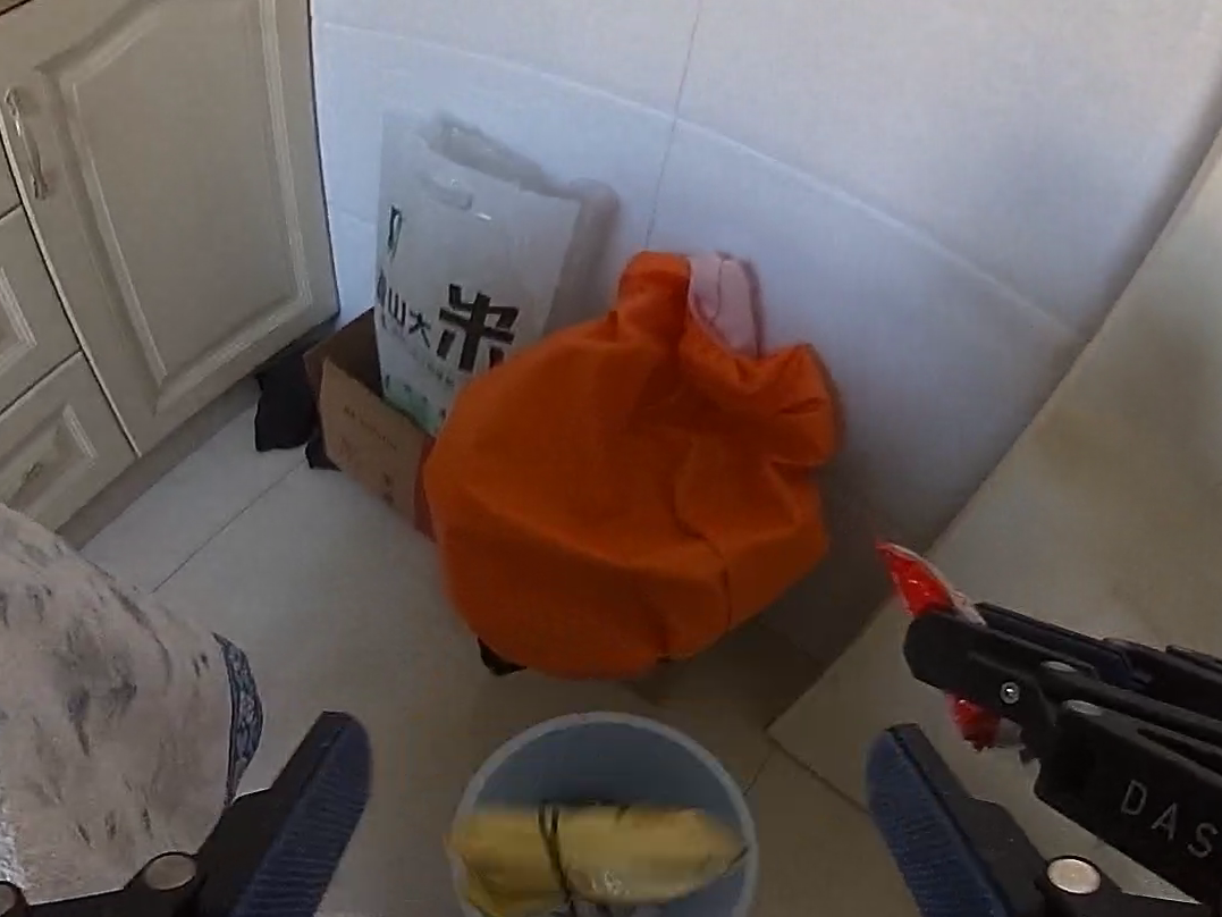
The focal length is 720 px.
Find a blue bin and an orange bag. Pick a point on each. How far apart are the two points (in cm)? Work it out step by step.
Blue bin: pixel (611, 762), depth ≈ 64.8 cm
Orange bag: pixel (632, 482), depth ≈ 61.5 cm
Difference across the image ≈ 25.8 cm
Depth difference = 64.8 - 61.5 = 3.3 cm
Total distance = √(difference across the image² + depth difference²) = √(25.8² + 3.3²) = 26.0 cm
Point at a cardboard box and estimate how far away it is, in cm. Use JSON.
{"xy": [371, 423], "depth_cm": 85.2}
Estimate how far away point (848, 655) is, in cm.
66.8
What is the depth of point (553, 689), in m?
0.879
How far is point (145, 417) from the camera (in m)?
0.841
